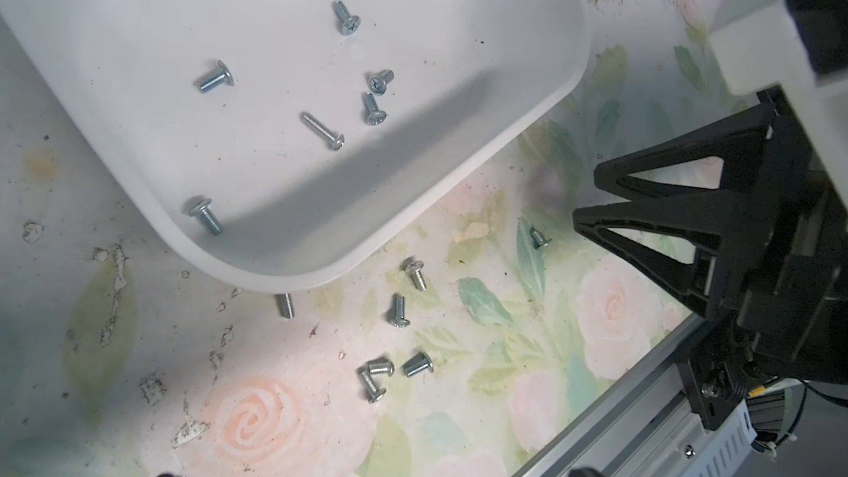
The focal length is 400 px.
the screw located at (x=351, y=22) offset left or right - left 0.015 m
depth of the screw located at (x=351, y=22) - 0.222 m
